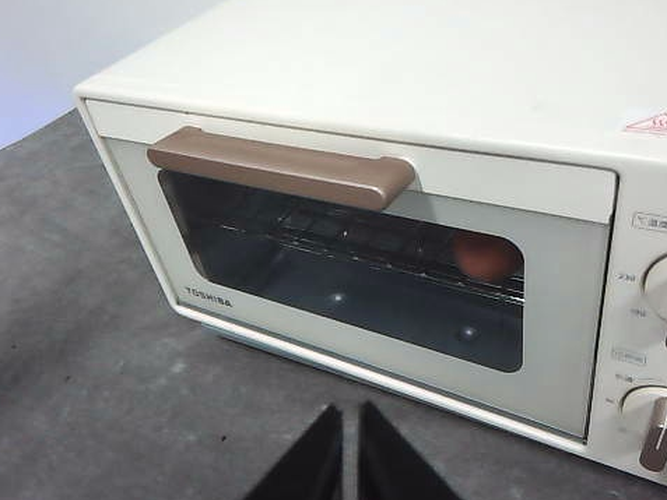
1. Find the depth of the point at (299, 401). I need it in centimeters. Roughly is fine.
42 centimeters
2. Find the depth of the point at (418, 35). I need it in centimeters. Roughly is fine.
33 centimeters
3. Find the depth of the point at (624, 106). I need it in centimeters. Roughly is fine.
24 centimeters
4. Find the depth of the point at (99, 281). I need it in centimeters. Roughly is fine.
56 centimeters
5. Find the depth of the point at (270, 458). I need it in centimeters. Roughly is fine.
38 centimeters
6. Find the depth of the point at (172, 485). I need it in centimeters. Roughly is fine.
38 centimeters
